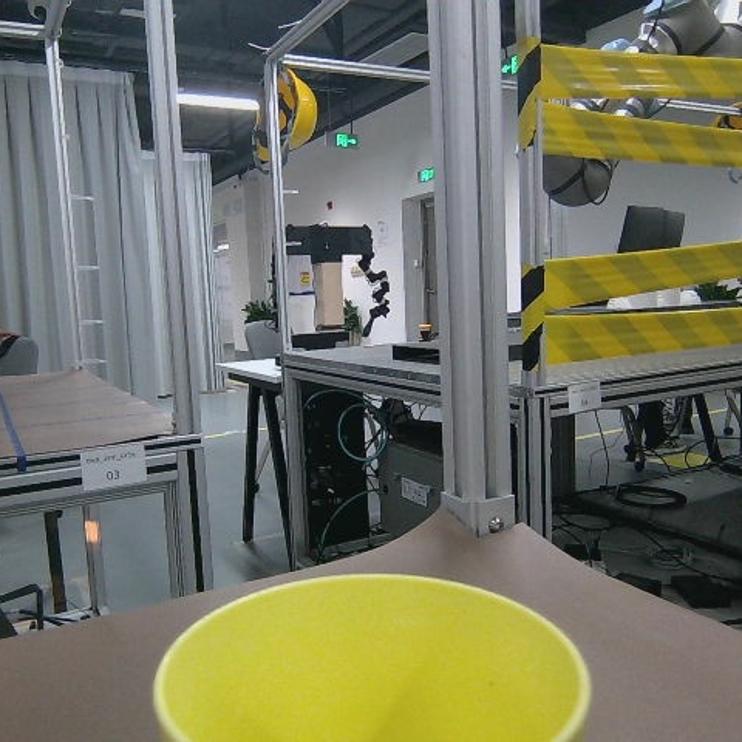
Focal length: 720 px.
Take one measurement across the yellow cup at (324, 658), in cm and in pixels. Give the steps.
Real size ~ 8.9 cm
Edge pixels: (163, 658), (582, 658)
Size in pixels = 582 - 163 = 419 px
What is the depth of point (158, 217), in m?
0.974
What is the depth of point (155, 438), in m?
0.993
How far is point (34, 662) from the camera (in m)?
0.346
